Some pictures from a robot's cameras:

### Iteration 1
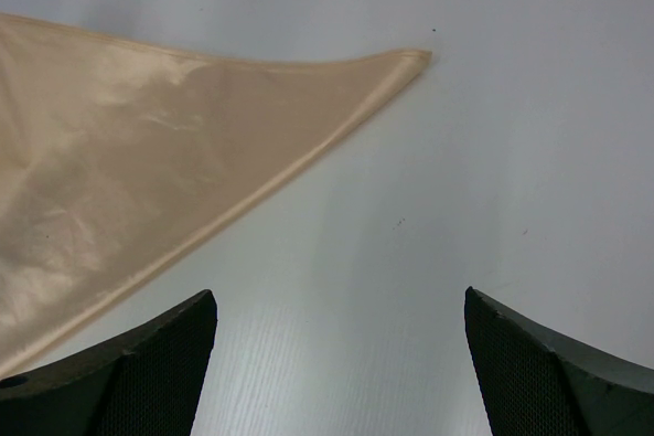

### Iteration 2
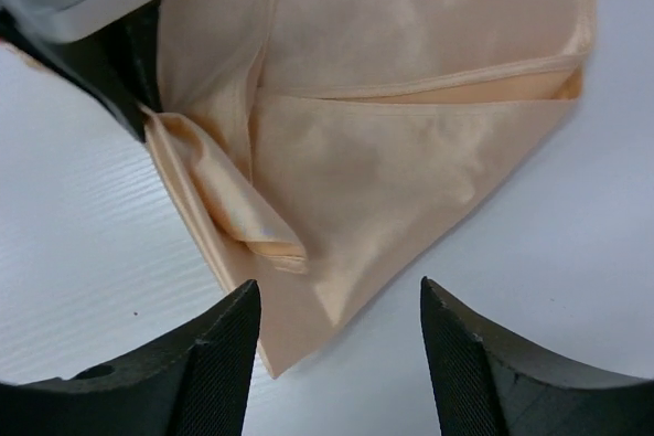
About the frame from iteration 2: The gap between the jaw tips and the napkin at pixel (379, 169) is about 0.113 meters.
